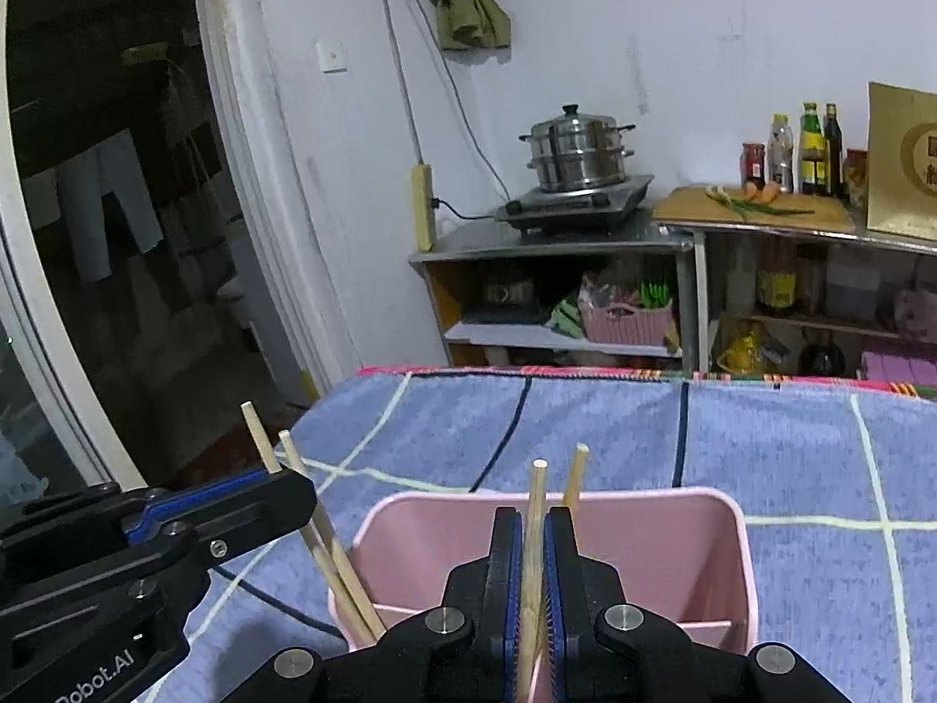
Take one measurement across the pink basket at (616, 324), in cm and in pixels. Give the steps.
Actual span ~ 21.7 cm
Edge pixels: (583, 324), (672, 324)
Span in pixels = 672 - 583 = 89 px
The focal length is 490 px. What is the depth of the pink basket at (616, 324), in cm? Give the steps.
Depth = focal length * actual span / span in pixels = 490 * 21.7 / 89 = 119.5 cm
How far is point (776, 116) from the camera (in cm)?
102.7
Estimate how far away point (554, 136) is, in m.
1.069
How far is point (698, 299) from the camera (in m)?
1.017
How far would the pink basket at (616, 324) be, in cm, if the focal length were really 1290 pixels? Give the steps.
Depth = focal length * actual span / span in pixels = 1290 * 21.7 / 89 = 314.5 cm
